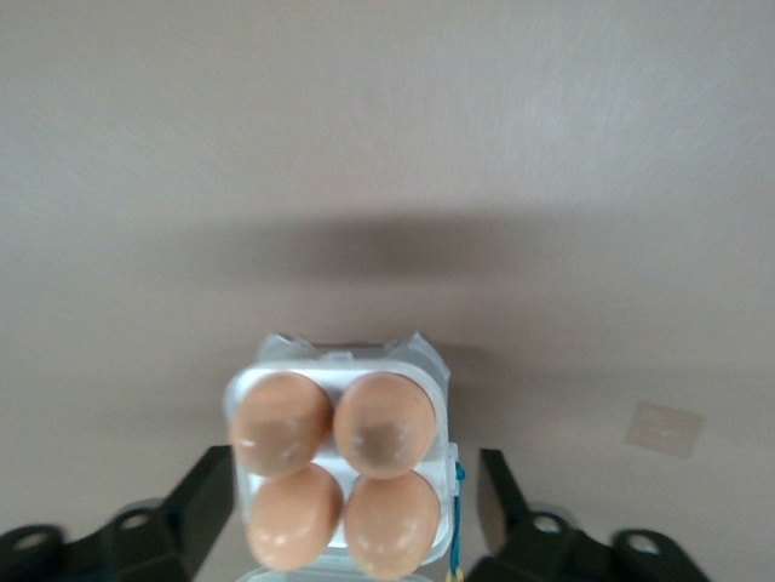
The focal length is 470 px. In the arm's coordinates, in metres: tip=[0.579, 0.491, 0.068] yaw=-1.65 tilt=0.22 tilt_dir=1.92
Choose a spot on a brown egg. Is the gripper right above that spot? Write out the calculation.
Brown egg: at (385, 418)
Going straight down, the gripper lands at: (371, 438)
Offset right in the picture ≈ 0.005 m
Offset up in the picture ≈ 0.005 m
Picture right, in the arm's axes = (cos(yaw), sin(yaw)) = (cos(-1.65), sin(-1.65)) = (-0.079, -0.997)
Picture up, in the arm's axes = (-sin(yaw), cos(yaw)) = (0.997, -0.079)
Move = offset right * picture right + offset up * picture up = 0.005 * (-0.079, -0.997) + 0.005 * (0.997, -0.079) = (0.005, -0.005) m
New position = tip + move = (0.579, 0.491) + (0.005, -0.005) = (0.584, 0.486) m
Length of the move = sqrt(0.005^2 + (-0.005)^2) = 0.007 m
Lined up (within 0.02 m)? 0.007 < 0.02, so yes
